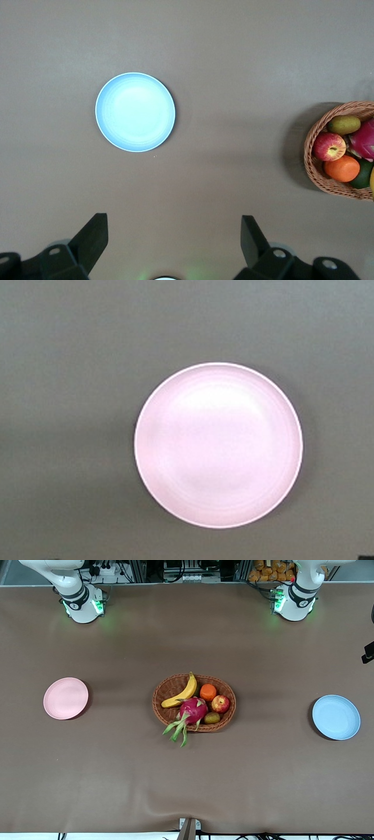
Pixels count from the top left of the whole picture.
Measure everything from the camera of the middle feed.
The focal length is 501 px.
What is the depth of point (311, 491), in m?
0.604
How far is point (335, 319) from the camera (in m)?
0.585
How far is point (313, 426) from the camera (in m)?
0.597
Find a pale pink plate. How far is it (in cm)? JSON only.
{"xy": [216, 444], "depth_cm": 59.8}
